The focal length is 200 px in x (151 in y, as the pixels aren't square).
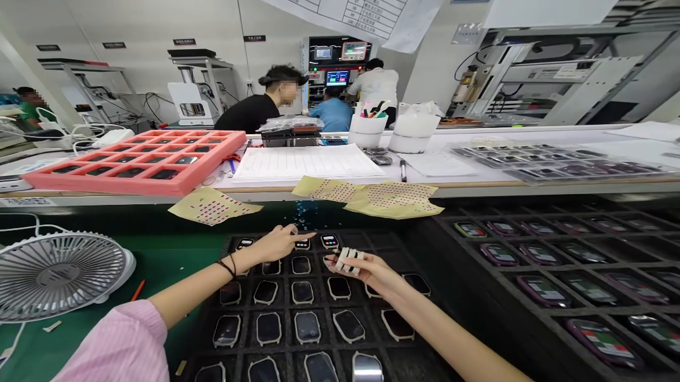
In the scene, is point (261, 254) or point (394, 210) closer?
point (261, 254)

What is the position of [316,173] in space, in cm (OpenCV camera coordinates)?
(-4.8, -4.6, 40.5)

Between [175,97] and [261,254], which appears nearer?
[261,254]

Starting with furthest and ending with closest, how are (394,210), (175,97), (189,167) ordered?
(175,97) > (394,210) > (189,167)

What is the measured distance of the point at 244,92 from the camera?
2.615 metres

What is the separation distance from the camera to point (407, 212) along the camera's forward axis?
0.467m

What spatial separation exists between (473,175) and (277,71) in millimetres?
1164

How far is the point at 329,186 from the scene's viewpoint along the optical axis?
37.5cm

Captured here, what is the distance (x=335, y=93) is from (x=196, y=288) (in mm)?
2507

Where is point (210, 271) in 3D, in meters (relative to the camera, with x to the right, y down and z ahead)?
(-0.201, 0.169, 0.279)

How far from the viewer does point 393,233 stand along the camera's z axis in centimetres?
57.5

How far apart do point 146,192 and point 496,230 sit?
2.157ft

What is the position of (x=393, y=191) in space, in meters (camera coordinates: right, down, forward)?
(0.097, 0.000, 0.422)

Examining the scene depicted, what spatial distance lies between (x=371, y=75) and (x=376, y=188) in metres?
2.406

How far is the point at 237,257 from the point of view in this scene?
1.032ft

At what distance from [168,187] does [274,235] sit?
0.753 ft

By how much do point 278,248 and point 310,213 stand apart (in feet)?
0.950

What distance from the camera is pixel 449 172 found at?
467 mm

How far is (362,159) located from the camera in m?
0.486

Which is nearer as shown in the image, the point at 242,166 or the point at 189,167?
the point at 189,167

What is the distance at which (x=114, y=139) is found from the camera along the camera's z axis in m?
0.437

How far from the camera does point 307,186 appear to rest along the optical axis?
359 millimetres

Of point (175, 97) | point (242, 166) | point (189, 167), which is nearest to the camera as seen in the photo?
point (189, 167)
